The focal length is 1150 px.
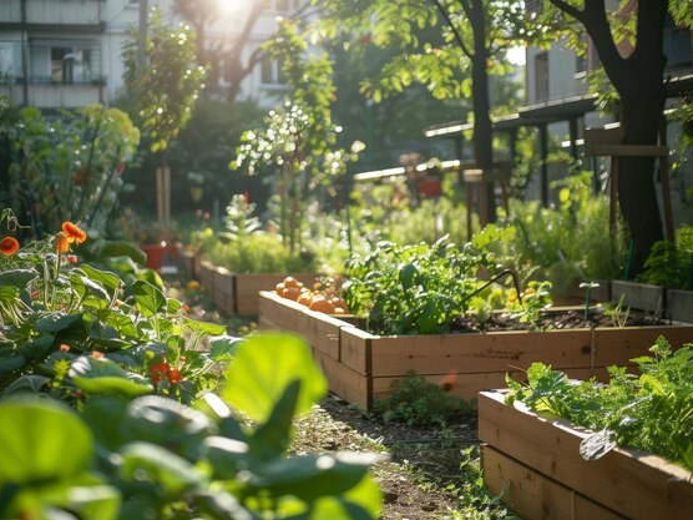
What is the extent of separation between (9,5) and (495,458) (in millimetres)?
35331

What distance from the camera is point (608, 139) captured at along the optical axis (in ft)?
32.0

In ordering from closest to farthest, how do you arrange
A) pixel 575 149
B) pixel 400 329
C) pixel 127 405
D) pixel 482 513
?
pixel 127 405 < pixel 482 513 < pixel 400 329 < pixel 575 149

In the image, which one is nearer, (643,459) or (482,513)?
(643,459)

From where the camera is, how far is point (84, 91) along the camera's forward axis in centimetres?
3758

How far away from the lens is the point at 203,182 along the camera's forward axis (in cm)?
3454

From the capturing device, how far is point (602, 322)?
22.3 feet

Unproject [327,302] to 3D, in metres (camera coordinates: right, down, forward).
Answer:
(-0.13, 0.28, 7.69)

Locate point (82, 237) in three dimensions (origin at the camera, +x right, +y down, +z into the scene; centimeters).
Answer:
(-99, -8, 428)

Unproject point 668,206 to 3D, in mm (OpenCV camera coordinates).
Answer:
(2586, -430, 9238)

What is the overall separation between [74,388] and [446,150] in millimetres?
44358

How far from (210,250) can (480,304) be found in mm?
8843

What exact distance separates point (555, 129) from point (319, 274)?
14.9m

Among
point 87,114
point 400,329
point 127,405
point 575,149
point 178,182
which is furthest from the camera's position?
point 178,182

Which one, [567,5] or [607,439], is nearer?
[607,439]

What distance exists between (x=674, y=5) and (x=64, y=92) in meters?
30.5

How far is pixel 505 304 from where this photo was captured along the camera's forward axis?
765cm

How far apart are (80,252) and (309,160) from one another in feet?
15.4

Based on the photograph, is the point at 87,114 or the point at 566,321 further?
the point at 87,114

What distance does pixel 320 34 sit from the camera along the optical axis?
14.7 m

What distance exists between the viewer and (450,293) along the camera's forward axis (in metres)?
6.31

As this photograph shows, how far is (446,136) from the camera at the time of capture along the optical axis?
82.5 feet

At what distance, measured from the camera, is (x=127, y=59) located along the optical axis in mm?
18892
